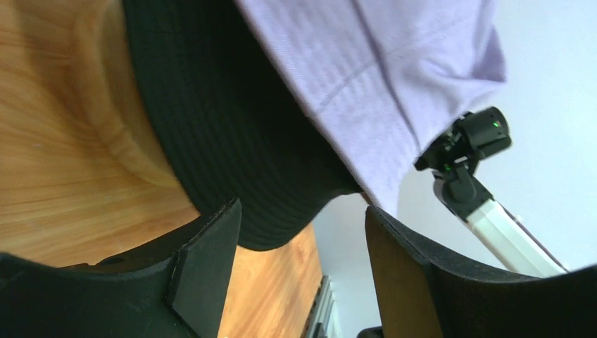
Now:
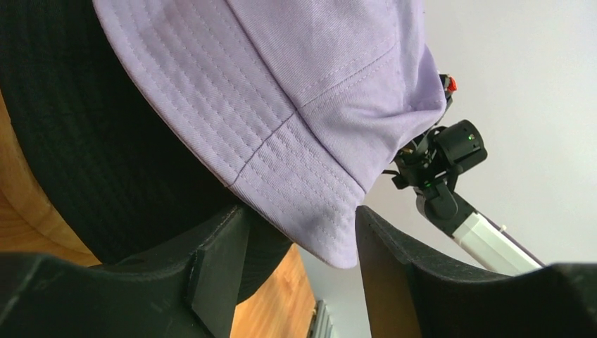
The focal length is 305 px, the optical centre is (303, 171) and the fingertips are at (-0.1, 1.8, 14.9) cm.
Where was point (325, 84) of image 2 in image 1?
[410, 35]
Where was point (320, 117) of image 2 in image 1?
[400, 67]
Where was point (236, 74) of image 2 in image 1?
[329, 14]
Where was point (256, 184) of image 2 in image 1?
[335, 119]
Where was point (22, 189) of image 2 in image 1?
[101, 107]
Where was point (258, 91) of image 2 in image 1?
[347, 33]
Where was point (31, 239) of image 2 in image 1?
[103, 155]
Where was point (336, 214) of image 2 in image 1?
[394, 165]
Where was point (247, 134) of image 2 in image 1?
[332, 72]
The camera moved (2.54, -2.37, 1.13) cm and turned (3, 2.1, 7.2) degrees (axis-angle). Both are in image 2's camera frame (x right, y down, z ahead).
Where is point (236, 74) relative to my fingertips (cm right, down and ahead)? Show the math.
Same point in image 1: (329, 14)
Lens distortion: small
Corrected for the turn = (329, 14) rotated by (-3, -2.1, -7.2) degrees = (299, 33)
Shift in x = 299 - 236 = 63 px
Pixels from centre = 299 - 303 = -4 px
Depth = (focal length * move right - pixels from centre * move ahead) / shift = (305 * 2.54 - (-4) * 1.13) / 63 = (774.7 - (-4.52)) / 63 = 779.22 / 63 = 12.4 cm
Right of the camera = (x - centre x) * depth / focal length = (236 - 303) * 12.4 / 305 = -2.7 cm
Down from the camera = (y - centre y) * depth / focal length = (74 - 171) * 12.4 / 305 = -3.9 cm
Offset = (right, down, depth) - fingertips = (-2.7, -3.9, 12.4) - (-0.1, 1.8, 14.9) = (-2.6, -5.7, -2.5) cm
Between the fingers? no
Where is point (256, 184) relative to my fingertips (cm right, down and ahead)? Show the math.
Same point in image 1: (335, 119)
Lens distortion: small
Corrected for the turn = (335, 119) rotated by (-3, -2.1, -7.2) degrees = (318, 133)
Shift in x = 318 - 256 = 62 px
Pixels from centre = 318 - 303 = 15 px
Depth = (focal length * move right - pixels from centre * move ahead) / shift = (305 * 2.54 - 15 * 1.13) / 62 = (774.7 - 16.95) / 62 = 757.75 / 62 = 12.2 cm
Right of the camera = (x - centre x) * depth / focal length = (256 - 303) * 12.2 / 305 = -1.9 cm
Down from the camera = (y - centre y) * depth / focal length = (184 - 171) * 12.2 / 305 = 0.5 cm
Offset = (right, down, depth) - fingertips = (-1.9, 0.5, 12.2) - (-0.1, 1.8, 14.9) = (-1.8, -1.3, -2.7) cm
Between the fingers? no
